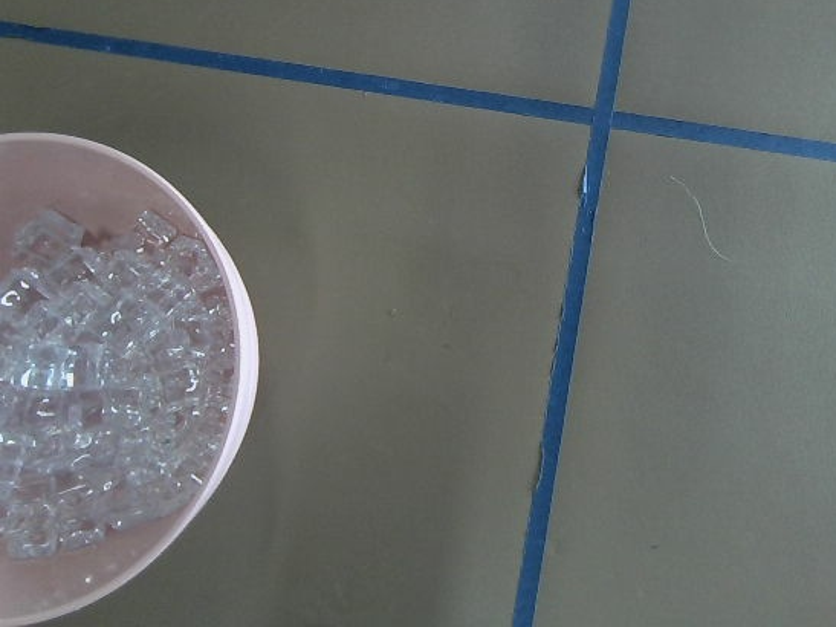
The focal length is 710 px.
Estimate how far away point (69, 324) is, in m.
0.338
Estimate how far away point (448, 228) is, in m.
0.390
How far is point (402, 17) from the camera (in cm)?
40.8
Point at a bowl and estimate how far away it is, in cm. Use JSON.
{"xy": [77, 176], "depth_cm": 33.1}
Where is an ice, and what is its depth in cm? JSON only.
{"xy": [119, 355], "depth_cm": 33.9}
